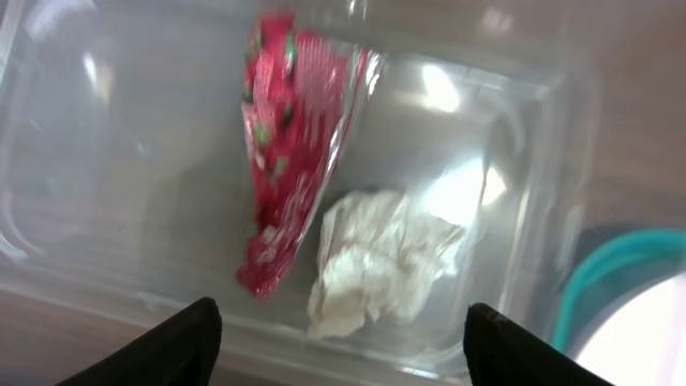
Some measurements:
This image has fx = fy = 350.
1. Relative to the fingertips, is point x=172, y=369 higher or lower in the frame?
lower
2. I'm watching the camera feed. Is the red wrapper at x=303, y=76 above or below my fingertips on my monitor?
above
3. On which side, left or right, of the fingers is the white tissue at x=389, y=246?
right
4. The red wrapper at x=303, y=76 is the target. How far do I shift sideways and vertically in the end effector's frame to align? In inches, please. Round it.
left: 1 in and up: 2 in
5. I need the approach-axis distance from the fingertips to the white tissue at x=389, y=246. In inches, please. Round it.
about 2 in
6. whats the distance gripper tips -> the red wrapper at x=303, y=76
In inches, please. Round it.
about 4 in
